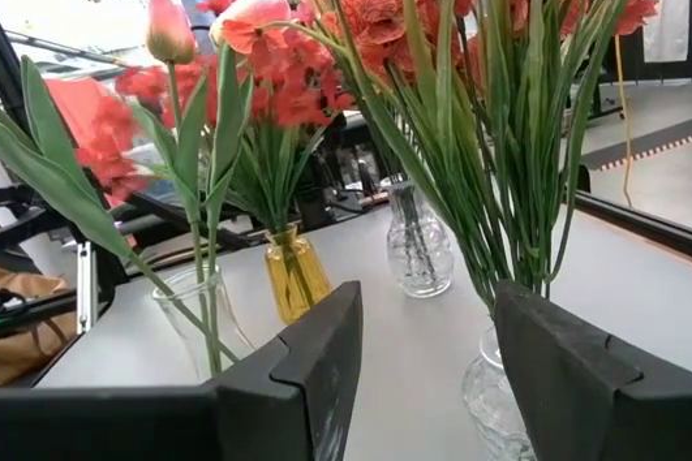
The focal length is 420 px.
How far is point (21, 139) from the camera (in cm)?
19.5
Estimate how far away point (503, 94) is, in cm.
18.2
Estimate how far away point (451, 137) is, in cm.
18.3
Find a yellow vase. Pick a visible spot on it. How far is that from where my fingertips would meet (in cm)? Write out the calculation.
Where the fingertips would meet: at (429, 300), depth ≈ 10.9 cm
Yellow vase: at (300, 283), depth ≈ 47.5 cm
Ahead = object depth - fingertip depth = 47.5 - 10.9 = 36.6 cm
Right of the fingertips ≈ -11.0 cm
Down from the fingertips ≈ 4.3 cm
Straight-line distance = √(ahead² + right² + down²) = √(36.6² + (-11.0)² + 4.3²) = 38.5 cm
